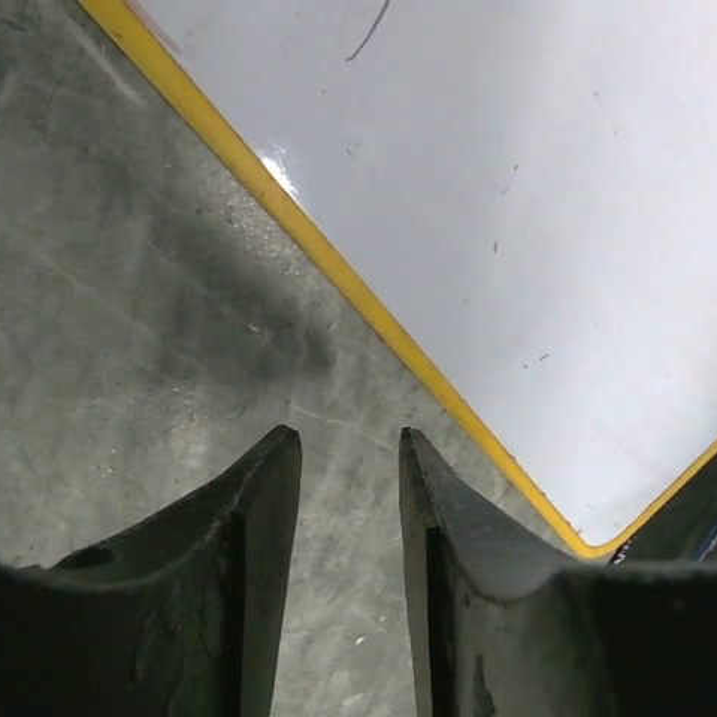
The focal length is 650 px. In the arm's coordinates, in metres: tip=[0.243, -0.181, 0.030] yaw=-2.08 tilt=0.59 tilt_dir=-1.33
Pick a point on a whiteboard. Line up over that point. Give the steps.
Whiteboard: at (619, 187)
Going straight down, the gripper lands at: (310, 391)
Gap right in the picture: about 0.093 m
Gap up in the picture: about 0.044 m
Picture right, in the arm's axes = (cos(yaw), sin(yaw)) = (cos(-2.08), sin(-2.08)) = (-0.487, -0.873)
Picture up, in the arm's axes = (-sin(yaw), cos(yaw)) = (0.873, -0.487)
Move = gap right * picture right + gap up * picture up = 0.093 * (-0.487, -0.873) + 0.044 * (0.873, -0.487) = (-0.007, -0.103) m
Goal = tip + move = (0.243, -0.181) + (-0.007, -0.103) = (0.236, -0.284) m
Length of the move = sqrt((-0.007)^2 + (-0.103)^2) = 0.103 m
Lined up before moving (within 0.02 m)? 0.103 >= 0.02, so no
